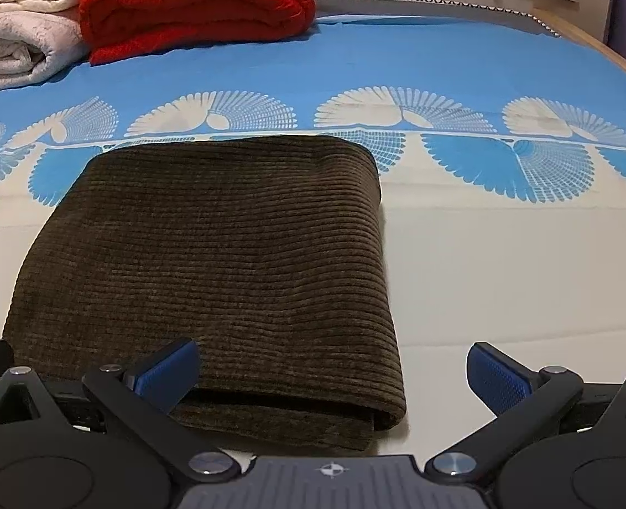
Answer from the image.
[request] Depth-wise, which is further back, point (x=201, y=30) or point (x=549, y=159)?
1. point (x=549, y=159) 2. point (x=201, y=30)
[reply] 2
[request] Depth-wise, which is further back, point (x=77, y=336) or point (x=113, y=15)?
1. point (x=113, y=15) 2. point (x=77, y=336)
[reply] 1
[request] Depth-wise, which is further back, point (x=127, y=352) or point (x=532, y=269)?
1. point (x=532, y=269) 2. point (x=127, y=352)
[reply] 1
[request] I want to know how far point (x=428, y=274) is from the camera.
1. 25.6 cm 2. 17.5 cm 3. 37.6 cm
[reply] 3
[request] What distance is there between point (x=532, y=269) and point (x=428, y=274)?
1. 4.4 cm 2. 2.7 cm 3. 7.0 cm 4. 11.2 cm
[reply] 4
